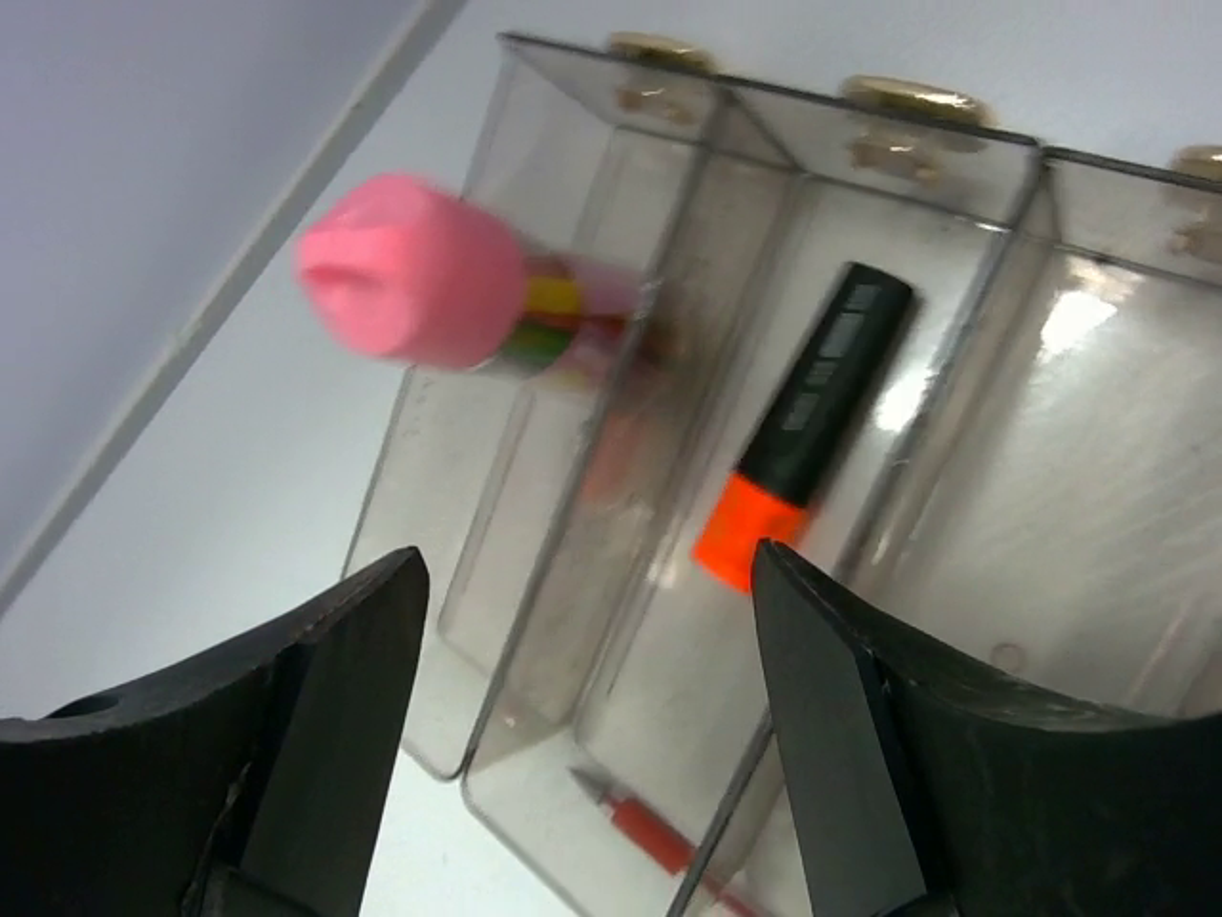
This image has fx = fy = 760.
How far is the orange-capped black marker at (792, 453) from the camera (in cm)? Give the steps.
Physical span: about 10.3 cm
Opposite edges: (728, 583), (883, 272)
Span in the image = sqrt((883 - 728)^2 + (583 - 272)^2) = 347 px
Distance = focal length * physical span / span in the image = 760 * 10.3 / 347 = 22.6 cm
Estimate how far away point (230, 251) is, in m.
0.442
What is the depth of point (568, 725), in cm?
29.0
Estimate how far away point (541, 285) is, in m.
0.186
